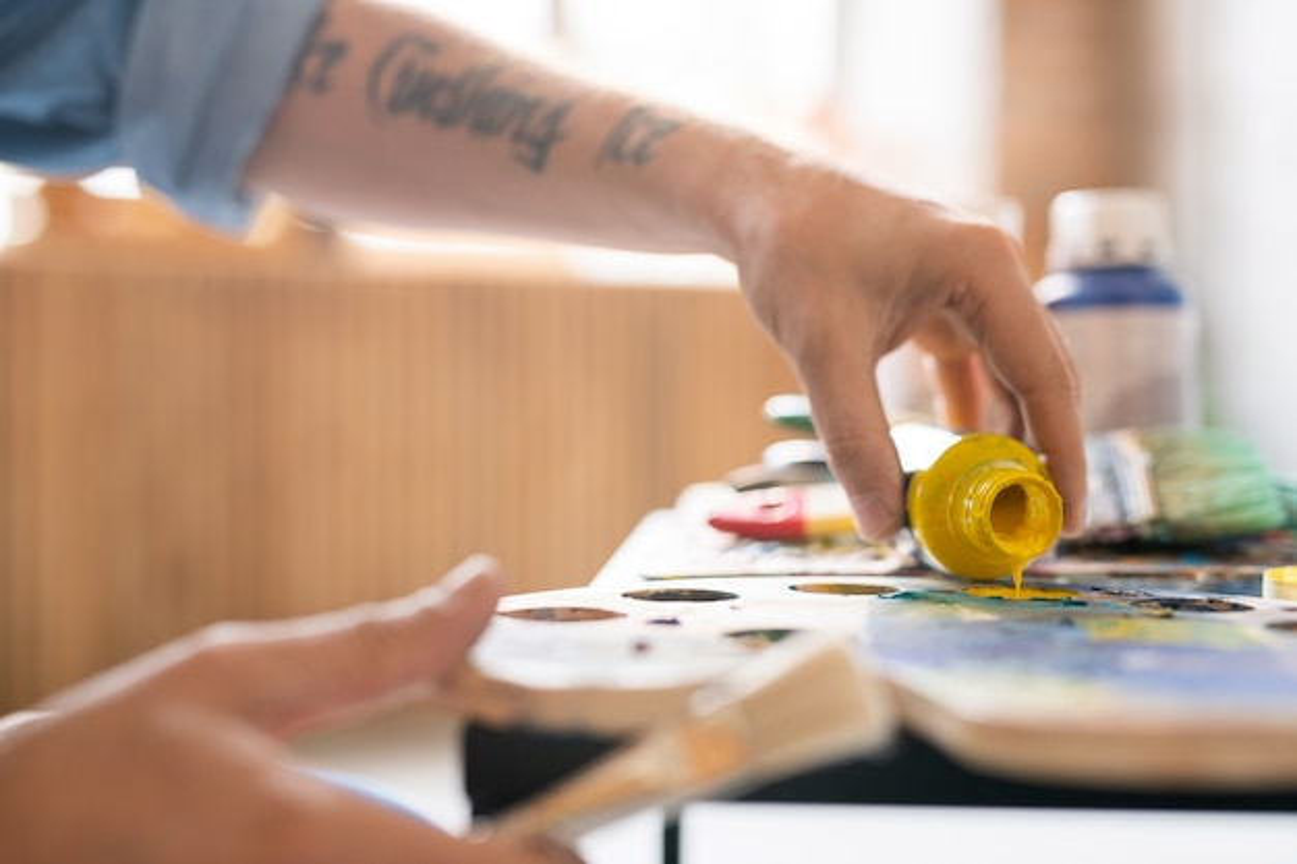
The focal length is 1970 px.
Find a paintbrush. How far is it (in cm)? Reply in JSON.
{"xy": [726, 740], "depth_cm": 51.9}
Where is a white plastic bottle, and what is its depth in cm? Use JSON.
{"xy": [1121, 309], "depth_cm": 91.7}
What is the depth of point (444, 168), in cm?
87.4
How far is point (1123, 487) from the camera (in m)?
0.820
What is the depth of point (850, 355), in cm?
75.2
